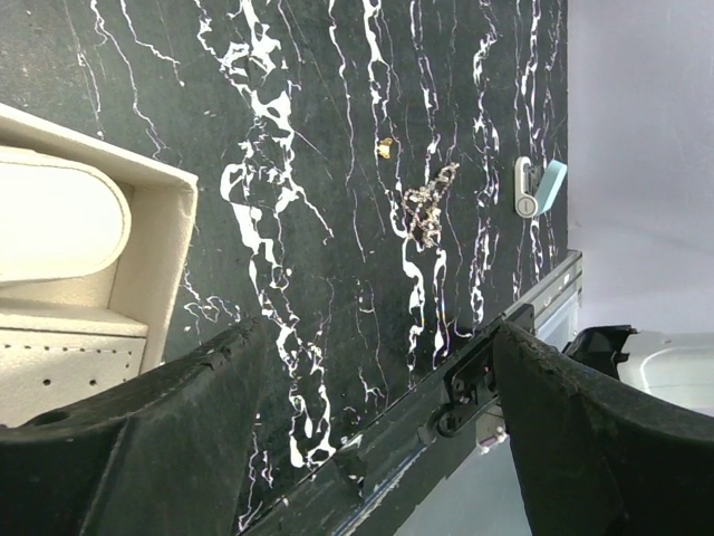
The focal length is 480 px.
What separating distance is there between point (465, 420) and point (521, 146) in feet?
1.004

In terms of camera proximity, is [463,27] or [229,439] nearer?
[229,439]

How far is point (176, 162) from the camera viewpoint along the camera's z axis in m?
0.244

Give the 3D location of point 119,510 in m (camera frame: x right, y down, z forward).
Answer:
(-0.034, 0.035, 0.070)

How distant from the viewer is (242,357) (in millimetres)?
126

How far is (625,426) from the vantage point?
0.068 metres

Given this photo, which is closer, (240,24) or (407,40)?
(240,24)

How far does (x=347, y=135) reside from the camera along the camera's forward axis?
329 mm

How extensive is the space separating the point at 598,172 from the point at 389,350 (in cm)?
46.1

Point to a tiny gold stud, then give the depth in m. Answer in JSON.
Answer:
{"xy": [386, 144], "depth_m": 0.355}

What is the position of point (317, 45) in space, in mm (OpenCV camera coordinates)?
(-24, -138, 301)

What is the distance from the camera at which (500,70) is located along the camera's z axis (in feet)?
1.570

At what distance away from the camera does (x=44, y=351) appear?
0.139 m

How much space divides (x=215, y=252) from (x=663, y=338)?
39.4 centimetres

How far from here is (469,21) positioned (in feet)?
1.397

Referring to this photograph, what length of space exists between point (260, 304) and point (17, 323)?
0.529ft

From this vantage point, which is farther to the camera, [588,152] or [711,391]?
[588,152]

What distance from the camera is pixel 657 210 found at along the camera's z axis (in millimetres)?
628

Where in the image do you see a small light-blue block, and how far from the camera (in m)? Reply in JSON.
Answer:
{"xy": [549, 184], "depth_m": 0.510}
